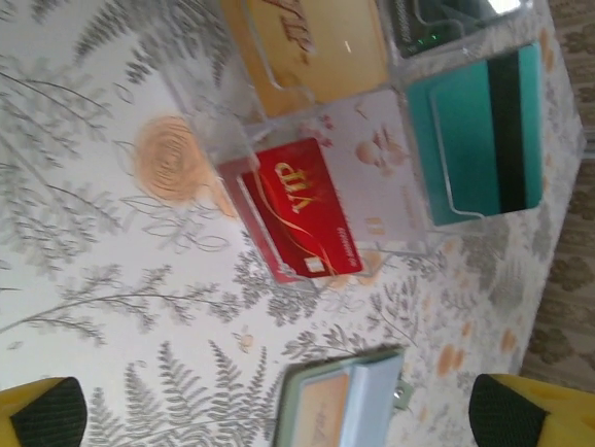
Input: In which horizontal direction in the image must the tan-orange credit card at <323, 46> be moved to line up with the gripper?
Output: left
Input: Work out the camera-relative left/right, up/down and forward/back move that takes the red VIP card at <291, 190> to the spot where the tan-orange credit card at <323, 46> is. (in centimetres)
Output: right: 1.1; up: 5.4; back: 3.8
